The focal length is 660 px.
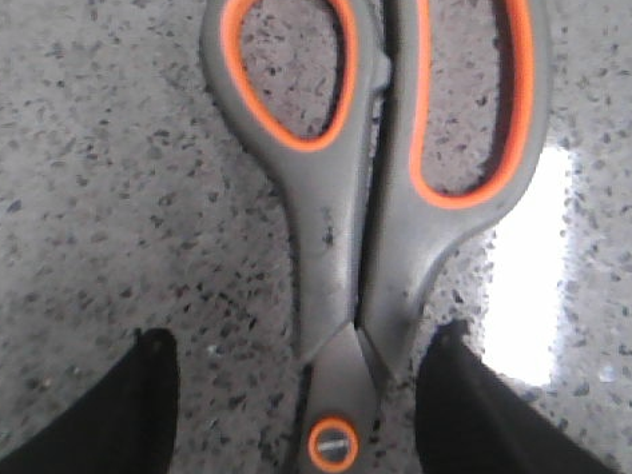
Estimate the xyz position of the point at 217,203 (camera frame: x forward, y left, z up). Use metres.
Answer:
(0.156, 0.024, 0.008)

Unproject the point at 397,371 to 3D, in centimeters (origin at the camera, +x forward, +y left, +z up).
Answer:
(14.7, -1.8, -2.9)

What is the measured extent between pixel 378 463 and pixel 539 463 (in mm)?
80

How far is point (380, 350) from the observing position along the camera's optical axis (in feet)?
0.476

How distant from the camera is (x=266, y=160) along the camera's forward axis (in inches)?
5.93

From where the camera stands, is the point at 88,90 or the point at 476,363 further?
the point at 88,90

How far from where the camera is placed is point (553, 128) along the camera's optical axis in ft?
0.499

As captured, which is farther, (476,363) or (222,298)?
(222,298)

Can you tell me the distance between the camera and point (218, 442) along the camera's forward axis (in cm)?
15.5

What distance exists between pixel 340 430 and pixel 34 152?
0.097 metres

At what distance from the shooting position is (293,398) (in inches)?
6.10

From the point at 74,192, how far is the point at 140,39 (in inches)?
1.61

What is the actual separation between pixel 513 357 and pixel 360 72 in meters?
0.073

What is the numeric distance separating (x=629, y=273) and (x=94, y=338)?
0.123 m

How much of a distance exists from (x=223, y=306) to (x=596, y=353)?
84 mm

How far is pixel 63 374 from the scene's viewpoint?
0.157 m

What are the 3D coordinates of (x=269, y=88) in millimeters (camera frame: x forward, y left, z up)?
(157, 11, 36)

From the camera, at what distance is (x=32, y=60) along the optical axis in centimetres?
16.0

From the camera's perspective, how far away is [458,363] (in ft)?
0.336

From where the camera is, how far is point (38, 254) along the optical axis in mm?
158
